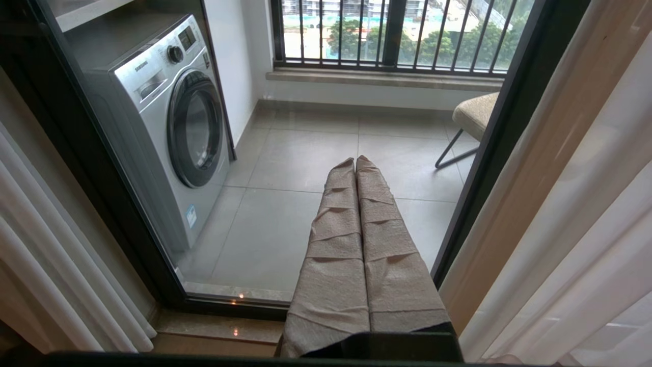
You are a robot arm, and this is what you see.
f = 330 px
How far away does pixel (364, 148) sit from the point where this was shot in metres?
I'd say 1.71 metres.

